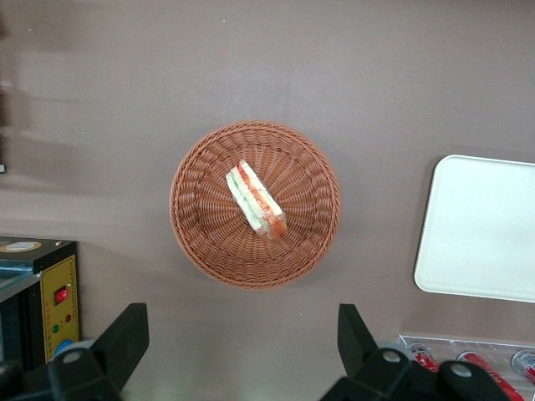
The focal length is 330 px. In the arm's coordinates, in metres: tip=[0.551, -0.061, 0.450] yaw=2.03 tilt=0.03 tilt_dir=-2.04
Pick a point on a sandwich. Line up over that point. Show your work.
Sandwich: pixel (256, 202)
Where the gripper would land: (264, 209)
Gap right in the image ~ -0.014 m
Gap up in the image ~ 0.008 m
Image right, in the arm's axes = (cos(yaw), sin(yaw)) = (cos(2.03), sin(2.03)) = (-0.443, 0.896)
Image up, in the arm's axes = (-sin(yaw), cos(yaw)) = (-0.896, -0.443)
Move = gap right * image right + gap up * image up = -0.014 * (-0.443, 0.896) + 0.008 * (-0.896, -0.443) = (-0.001, -0.016) m
Goal = tip + move = (0.551, -0.061) + (-0.001, -0.016) = (0.550, -0.077) m
Distance to move = sqrt((-0.001)**2 + (-0.016)**2) = 0.016 m
Already lined up (within 0.02 m)? 0.016 < 0.02, so yes
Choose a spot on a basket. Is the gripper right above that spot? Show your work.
Basket: pixel (193, 238)
Where the gripper would land: (264, 209)
Gap right in the image ~ -0.134 m
Gap up in the image ~ -0.065 m
Image right, in the arm's axes = (cos(yaw), sin(yaw)) = (cos(2.03), sin(2.03)) = (-0.443, 0.896)
Image up, in the arm's axes = (-sin(yaw), cos(yaw)) = (-0.896, -0.443)
Move = gap right * image right + gap up * image up = -0.134 * (-0.443, 0.896) + (-0.065) * (-0.896, -0.443) = (0.118, -0.091) m
Goal = tip + move = (0.551, -0.061) + (0.118, -0.091) = (0.669, -0.152) m
Distance to move = sqrt(0.118**2 + (-0.091)**2) = 0.149 m
Lined up (within 0.02 m)? 0.149 >= 0.02, so no
